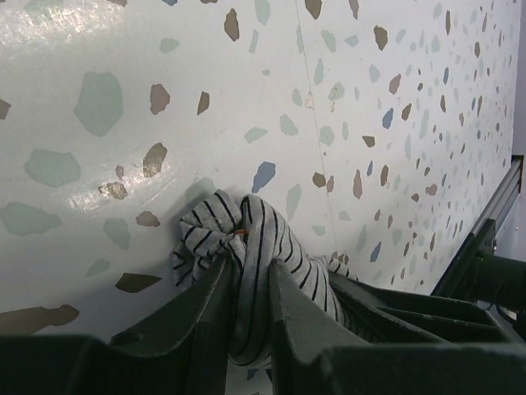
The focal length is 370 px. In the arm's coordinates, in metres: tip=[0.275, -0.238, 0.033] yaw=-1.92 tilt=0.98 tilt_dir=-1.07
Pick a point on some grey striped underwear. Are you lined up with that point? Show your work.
Grey striped underwear: pixel (249, 232)
Spot straight below the gripper: (209, 251)
Offset right in the image ≈ 0.004 m
Offset up in the image ≈ 0.013 m
Image right, in the arm's axes = (cos(yaw), sin(yaw)) = (cos(-1.92), sin(-1.92)) = (-0.342, -0.940)
Image up, in the arm's axes = (-sin(yaw), cos(yaw)) = (0.940, -0.342)
Move = offset right × image right + offset up × image up = 0.004 × (-0.342, -0.940) + 0.013 × (0.940, -0.342) = (0.011, -0.008) m
Target = tip + move = (0.275, -0.238) + (0.011, -0.008) = (0.286, -0.246) m
Distance to move = √(0.011² + (-0.008)²) = 0.014 m
Lined up (within 0.02 m)? 0.014 < 0.02, so yes
